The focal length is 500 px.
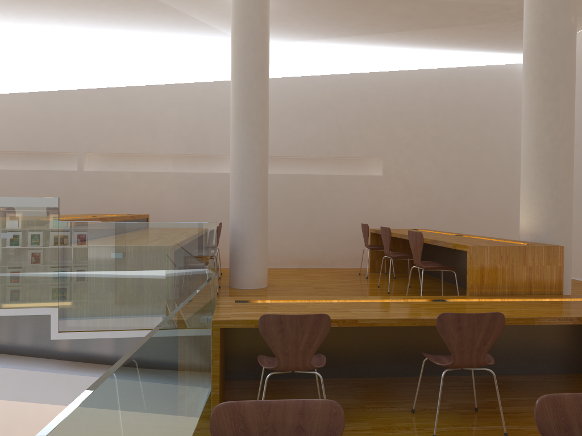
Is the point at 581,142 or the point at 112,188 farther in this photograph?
the point at 112,188

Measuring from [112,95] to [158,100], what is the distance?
2.11 feet

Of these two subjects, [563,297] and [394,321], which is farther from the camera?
[563,297]

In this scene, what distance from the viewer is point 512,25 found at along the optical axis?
6293 mm

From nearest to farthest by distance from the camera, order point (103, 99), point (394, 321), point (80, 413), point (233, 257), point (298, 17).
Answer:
point (80, 413) < point (394, 321) < point (233, 257) < point (298, 17) < point (103, 99)

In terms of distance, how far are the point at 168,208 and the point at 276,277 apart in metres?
2.00

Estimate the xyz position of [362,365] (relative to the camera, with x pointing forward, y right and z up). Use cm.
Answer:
(374, 53, -110)

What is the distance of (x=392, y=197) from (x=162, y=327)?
5.88 m

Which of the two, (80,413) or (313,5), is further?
(313,5)

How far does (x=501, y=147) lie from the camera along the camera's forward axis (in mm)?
7650

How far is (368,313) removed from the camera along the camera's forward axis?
10.3 feet

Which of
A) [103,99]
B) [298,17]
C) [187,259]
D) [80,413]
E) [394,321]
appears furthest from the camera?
[103,99]

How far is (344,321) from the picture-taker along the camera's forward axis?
2.99 m

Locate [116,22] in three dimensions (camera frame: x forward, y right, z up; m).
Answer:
(6.58, -2.27, 2.55)

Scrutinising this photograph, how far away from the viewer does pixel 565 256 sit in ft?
14.4

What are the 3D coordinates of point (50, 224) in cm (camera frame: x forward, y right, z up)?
(349, -167, -5)

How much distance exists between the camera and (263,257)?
554 cm

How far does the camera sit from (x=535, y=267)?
3.90 metres

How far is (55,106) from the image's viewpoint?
23.2 feet

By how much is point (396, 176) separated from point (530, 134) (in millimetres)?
3106

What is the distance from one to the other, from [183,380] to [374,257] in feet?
15.8

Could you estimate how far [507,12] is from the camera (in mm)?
5888

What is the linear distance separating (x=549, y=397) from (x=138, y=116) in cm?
668
